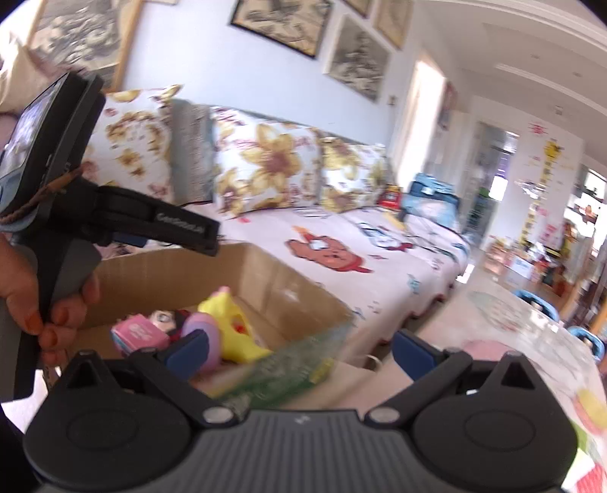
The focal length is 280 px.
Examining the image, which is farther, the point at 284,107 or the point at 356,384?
the point at 284,107

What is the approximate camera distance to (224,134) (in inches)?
33.31

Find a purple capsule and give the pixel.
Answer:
[214, 346]

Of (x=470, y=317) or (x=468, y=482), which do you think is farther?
(x=470, y=317)

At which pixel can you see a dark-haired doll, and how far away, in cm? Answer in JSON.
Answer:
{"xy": [167, 321], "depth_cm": 31.2}

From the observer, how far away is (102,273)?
10.72 inches

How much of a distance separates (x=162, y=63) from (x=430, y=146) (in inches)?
108.75

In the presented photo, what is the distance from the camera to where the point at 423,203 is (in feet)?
5.681

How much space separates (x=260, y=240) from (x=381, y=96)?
1565mm

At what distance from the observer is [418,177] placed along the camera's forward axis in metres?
1.877

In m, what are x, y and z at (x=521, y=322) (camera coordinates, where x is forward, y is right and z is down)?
(0.597, 0.605, 0.155)

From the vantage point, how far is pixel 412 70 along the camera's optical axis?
5.902 feet

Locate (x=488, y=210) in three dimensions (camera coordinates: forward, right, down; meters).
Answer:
(4.191, 3.303, -0.989)

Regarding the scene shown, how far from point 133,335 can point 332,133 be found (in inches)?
63.33

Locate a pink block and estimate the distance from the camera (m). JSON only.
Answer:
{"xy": [139, 336], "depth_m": 0.210}

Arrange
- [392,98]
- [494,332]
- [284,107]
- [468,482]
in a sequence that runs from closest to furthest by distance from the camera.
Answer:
1. [468,482]
2. [494,332]
3. [284,107]
4. [392,98]

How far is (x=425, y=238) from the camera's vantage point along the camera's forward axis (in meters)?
1.437

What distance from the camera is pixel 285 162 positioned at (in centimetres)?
97.3

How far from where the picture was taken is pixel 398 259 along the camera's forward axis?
1.015 metres

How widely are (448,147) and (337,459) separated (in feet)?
13.435
